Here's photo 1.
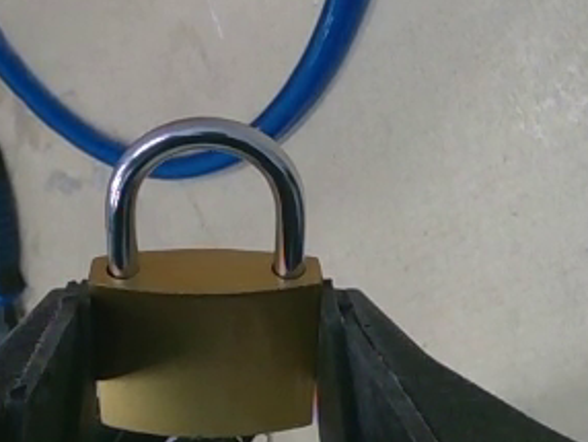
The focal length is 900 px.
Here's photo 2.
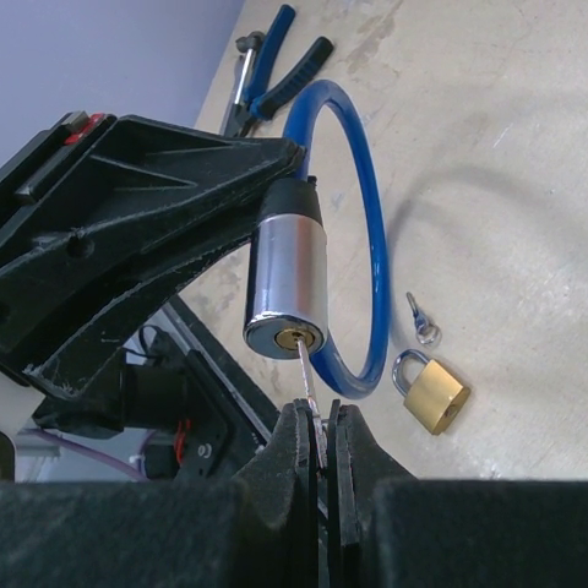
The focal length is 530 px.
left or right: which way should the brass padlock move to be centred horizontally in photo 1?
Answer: Right
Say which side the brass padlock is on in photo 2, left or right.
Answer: Right
